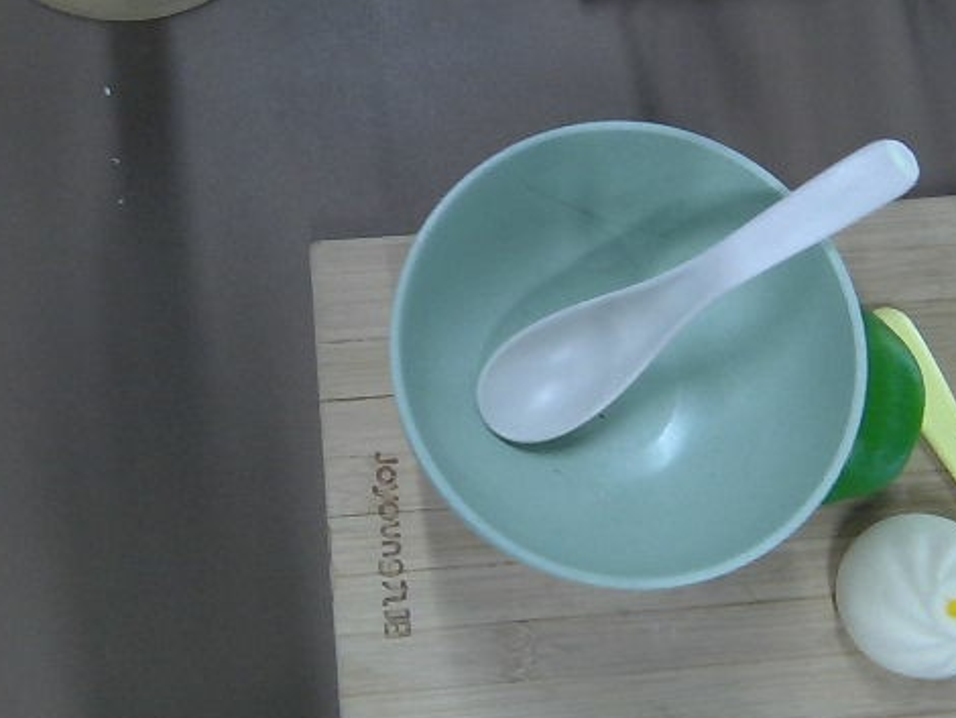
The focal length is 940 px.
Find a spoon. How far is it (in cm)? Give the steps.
Pixel: (560, 369)
Edges: (484, 420), (912, 152)
Apparent size = √((912 - 484)² + (420 - 152)²) = 505 px
Real size ≈ 14.9 cm
Depth = focal length · real size / apparent size = 940 · 14.9 / 505 = 27.7 cm
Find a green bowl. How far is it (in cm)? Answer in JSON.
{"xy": [723, 448], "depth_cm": 30.1}
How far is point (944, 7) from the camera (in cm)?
40.5
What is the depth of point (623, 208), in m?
0.31
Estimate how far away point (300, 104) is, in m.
0.39
